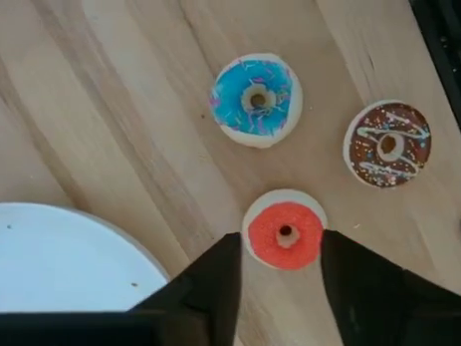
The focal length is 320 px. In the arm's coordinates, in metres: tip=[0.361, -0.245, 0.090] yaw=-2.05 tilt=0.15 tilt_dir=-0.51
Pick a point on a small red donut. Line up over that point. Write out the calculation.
Small red donut: at (285, 236)
Going straight down, the gripper lands at: (264, 185)
Error right in the image ≈ 0.011 m
Error up in the image ≈ -0.027 m
Image right, in the arm's axes = (cos(yaw), sin(yaw)) = (cos(-2.05), sin(-2.05)) = (-0.461, -0.887)
Image up, in the arm's axes = (-sin(yaw), cos(yaw)) = (0.887, -0.461)
Move = error right × image right + error up × image up = 0.011 × (-0.461, -0.887) + (-0.027) × (0.887, -0.461) = (-0.029, 0.003) m
New position = tip + move = (0.361, -0.245) + (-0.029, 0.003) = (0.332, -0.242) m
Length of the move = √((-0.029)² + 0.003²) = 0.029 m
Lined up before moving (within 0.02 m)? 0.029 ≥ 0.02, so no
